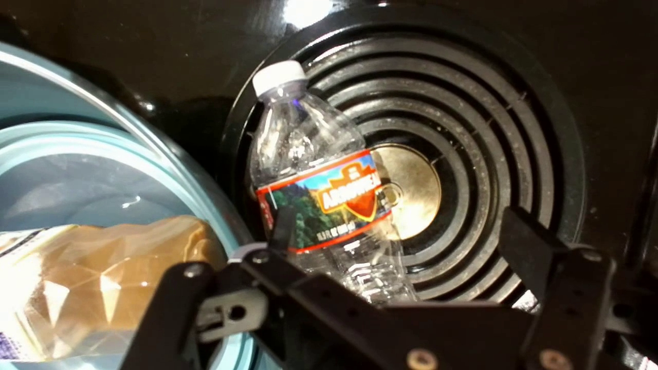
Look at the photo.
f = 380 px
the spot at pixel column 342, row 311 depth (from camera): 86 mm
depth at the spot at pixel column 314, row 314: 85 mm
camera range to the spot at pixel column 308, row 237: 186 mm
distant one of the spot at pixel column 305, row 25, the spot at pixel column 316, row 308: the spot at pixel column 305, row 25
range to the spot at pixel column 525, row 27: 228 mm
